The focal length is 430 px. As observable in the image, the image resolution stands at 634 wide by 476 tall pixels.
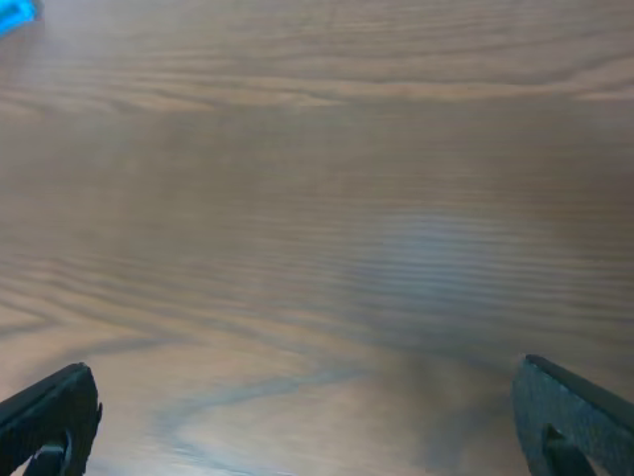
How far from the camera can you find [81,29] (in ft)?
1.377

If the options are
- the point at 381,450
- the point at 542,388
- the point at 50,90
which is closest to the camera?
the point at 542,388

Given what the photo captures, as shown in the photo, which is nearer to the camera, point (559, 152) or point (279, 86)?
point (559, 152)

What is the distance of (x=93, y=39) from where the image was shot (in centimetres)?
40.7

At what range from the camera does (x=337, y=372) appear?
21.9 centimetres

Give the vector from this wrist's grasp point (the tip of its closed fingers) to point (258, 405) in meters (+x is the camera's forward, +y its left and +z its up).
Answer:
(0.123, 0.025, -0.051)

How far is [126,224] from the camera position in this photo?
290 millimetres

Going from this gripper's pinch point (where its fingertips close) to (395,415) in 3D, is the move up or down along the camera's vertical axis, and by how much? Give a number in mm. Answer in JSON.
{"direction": "down", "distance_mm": 50}

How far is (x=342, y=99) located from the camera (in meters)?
0.304

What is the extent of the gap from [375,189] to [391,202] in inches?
0.54

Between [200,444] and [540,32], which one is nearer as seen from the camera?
[200,444]

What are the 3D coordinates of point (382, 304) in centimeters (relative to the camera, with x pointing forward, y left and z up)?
(23.1, -3.4, -3.5)

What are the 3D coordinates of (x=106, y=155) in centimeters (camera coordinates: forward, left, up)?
(32.5, 16.5, 6.5)

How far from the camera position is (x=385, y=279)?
0.237 metres

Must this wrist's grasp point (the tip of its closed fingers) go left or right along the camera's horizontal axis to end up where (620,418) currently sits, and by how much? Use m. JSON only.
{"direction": "right", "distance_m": 0.051}

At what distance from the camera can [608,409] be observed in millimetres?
70

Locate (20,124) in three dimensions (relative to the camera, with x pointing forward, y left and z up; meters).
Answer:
(0.367, 0.266, 0.101)

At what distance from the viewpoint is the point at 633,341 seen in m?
0.201

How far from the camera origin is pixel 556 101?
0.268 meters

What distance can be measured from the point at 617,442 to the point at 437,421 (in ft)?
0.474

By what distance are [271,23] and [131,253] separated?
227 millimetres

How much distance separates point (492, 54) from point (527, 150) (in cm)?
8.3

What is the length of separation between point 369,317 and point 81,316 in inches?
7.07

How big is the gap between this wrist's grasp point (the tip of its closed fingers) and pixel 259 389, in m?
0.137

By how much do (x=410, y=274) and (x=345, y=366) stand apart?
0.198ft

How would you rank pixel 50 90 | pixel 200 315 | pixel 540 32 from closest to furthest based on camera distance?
pixel 200 315, pixel 540 32, pixel 50 90

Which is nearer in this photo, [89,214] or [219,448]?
[219,448]
